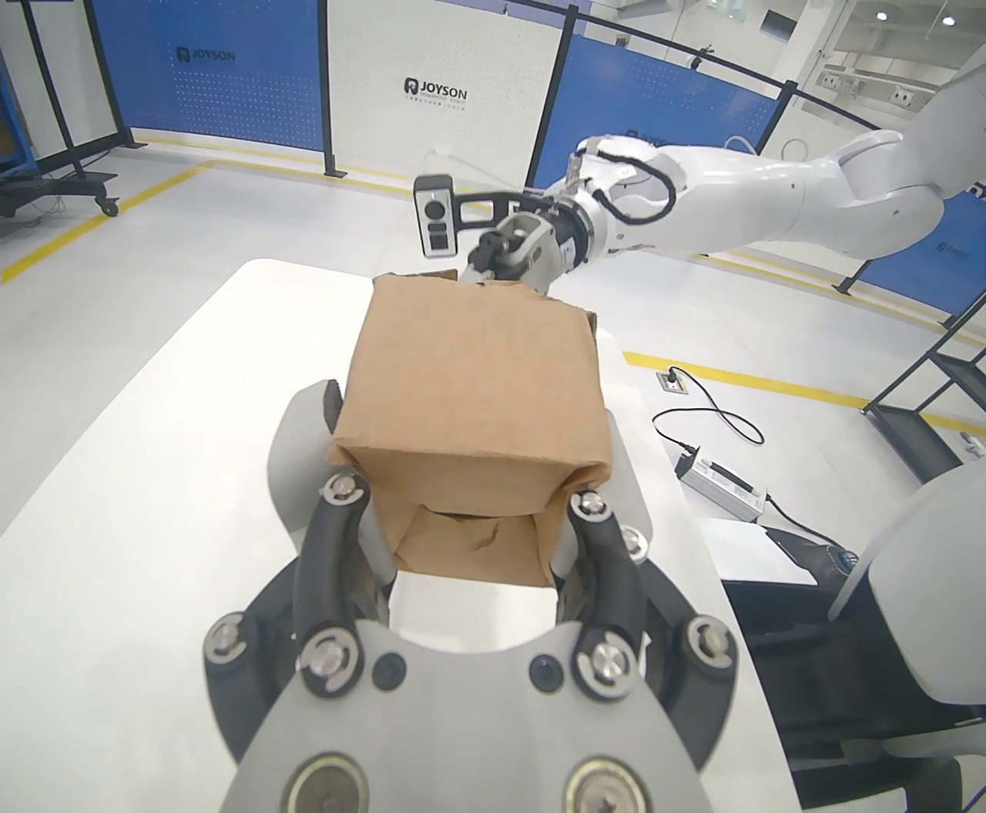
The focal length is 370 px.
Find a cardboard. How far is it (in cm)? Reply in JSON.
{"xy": [474, 416], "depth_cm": 9.7}
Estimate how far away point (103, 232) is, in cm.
163.9
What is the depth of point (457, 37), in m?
2.070
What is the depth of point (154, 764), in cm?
17.8
